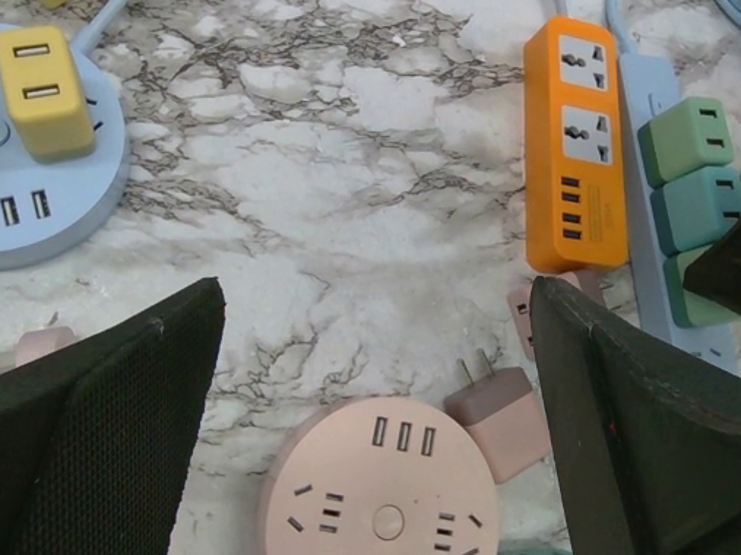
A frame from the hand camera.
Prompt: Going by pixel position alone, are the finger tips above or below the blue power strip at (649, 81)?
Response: Below

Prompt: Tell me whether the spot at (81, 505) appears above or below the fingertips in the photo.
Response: Below

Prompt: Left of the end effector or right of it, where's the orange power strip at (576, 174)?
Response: Right

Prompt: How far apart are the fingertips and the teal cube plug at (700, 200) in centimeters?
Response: 25.6 cm

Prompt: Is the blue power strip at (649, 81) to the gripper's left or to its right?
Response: Right

